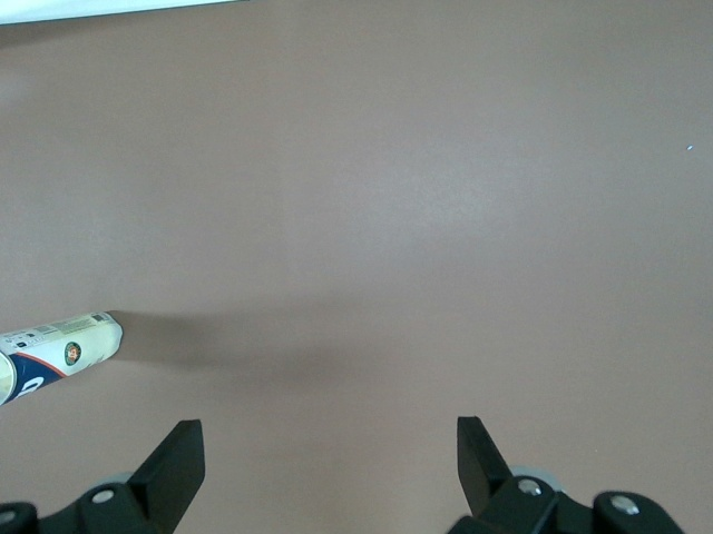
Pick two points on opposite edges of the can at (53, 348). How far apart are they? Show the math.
Actual size ≈ 6.3 cm
Edge pixels: (44, 325), (65, 376)
Size in the image = sqrt((65 - 44)^2 + (376 - 325)^2) = 55 px
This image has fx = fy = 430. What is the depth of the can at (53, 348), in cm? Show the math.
Distance from the camera = focal length * actual size / size in the image = 430 * 6.3 / 55 = 49.3 cm
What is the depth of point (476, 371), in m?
0.628
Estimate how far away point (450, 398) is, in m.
0.632
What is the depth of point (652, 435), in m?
0.627
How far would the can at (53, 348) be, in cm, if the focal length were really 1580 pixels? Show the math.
Distance from the camera = focal length * actual size / size in the image = 1580 * 6.3 / 55 = 181.0 cm
